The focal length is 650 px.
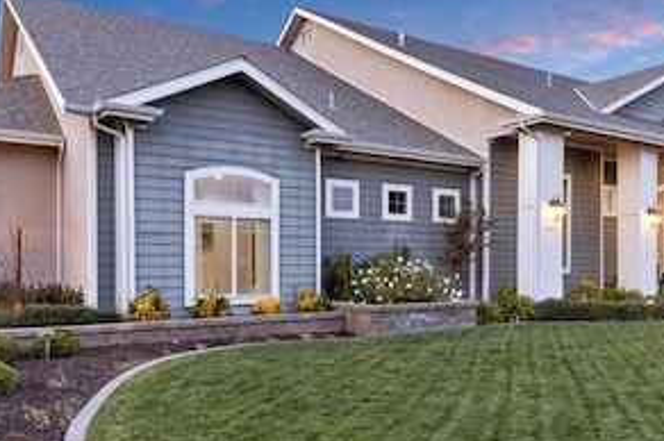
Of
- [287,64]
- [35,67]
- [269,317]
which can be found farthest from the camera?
[287,64]

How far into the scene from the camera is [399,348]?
9.29 meters

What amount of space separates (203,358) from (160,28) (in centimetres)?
1006

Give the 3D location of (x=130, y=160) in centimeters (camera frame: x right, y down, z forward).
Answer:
(-308, -91, 1086)

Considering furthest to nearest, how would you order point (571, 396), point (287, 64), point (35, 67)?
point (287, 64) → point (35, 67) → point (571, 396)

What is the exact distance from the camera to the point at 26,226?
12709mm

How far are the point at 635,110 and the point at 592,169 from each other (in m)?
2.12

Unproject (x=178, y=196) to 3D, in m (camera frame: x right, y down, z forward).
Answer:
(-2.47, -0.36, 11.29)

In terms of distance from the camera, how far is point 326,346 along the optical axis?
31.1 feet

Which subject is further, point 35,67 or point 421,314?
point 35,67

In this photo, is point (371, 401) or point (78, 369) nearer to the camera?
point (371, 401)

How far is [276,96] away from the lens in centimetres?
1195

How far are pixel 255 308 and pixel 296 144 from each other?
3.14 meters

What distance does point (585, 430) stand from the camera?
4.94m

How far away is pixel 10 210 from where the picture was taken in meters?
12.6

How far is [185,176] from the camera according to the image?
11.4 meters

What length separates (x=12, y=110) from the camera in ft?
42.5

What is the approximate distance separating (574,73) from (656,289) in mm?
10789

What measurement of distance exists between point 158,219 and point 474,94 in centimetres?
799

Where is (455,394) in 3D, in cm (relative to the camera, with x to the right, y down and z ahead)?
(128, 178, 637)

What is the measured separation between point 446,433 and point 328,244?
8288 millimetres

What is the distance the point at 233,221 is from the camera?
11.8 m

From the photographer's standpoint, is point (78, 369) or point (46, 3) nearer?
point (78, 369)
